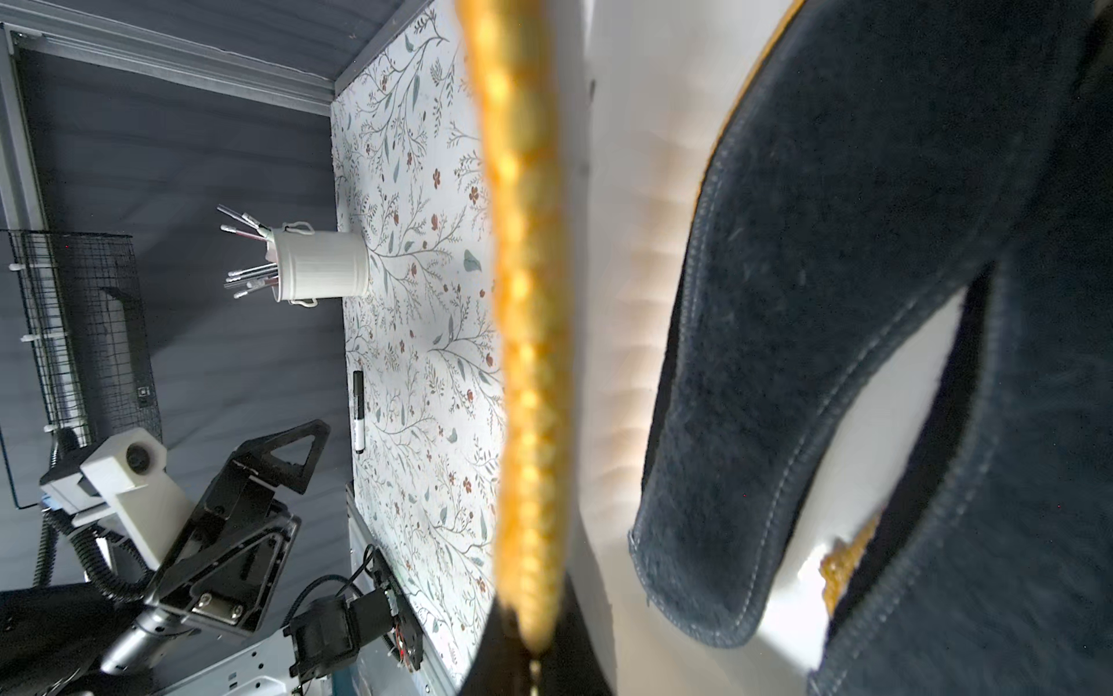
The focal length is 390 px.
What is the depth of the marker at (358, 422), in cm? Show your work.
Real size ≈ 14.0 cm
Edges: (358, 370), (358, 453)
Size in pixels = 453 - 370 = 83 px
Distance = focal length · real size / size in pixels = 390 · 14.0 / 83 = 65.8 cm
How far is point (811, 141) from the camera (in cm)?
12.7
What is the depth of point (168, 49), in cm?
56.5
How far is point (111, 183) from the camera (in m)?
0.571
